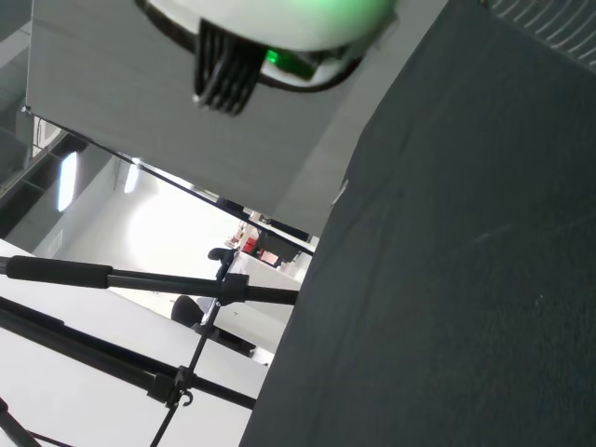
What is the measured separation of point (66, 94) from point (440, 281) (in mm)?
1979

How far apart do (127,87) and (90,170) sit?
6276mm

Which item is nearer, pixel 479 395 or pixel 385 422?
pixel 479 395

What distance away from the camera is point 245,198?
2227 mm

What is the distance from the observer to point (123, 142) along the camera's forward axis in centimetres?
214.1

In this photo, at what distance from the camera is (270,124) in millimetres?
1784

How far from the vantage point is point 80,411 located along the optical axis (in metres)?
1.949

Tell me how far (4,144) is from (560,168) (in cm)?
671.6

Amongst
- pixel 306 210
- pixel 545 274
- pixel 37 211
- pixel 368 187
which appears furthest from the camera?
pixel 37 211

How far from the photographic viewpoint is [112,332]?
7.824ft

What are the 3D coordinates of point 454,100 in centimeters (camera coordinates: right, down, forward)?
(11.8, -9.5, 43.6)

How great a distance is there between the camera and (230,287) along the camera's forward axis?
719mm

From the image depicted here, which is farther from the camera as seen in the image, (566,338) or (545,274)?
(545,274)

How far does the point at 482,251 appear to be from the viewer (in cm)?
25.5

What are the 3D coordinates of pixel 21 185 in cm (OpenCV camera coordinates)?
(-316.3, -44.2, 652.0)

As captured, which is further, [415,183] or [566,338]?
[415,183]

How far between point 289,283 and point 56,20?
176.1cm

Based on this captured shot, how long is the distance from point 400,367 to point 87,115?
2.007 meters

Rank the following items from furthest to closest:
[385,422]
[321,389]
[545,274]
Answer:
[321,389] > [385,422] > [545,274]

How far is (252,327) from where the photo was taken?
3.203 m

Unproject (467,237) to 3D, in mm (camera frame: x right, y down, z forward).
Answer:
(81, 6, 278)

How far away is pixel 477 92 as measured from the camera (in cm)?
38.7

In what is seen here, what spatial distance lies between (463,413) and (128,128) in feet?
6.538
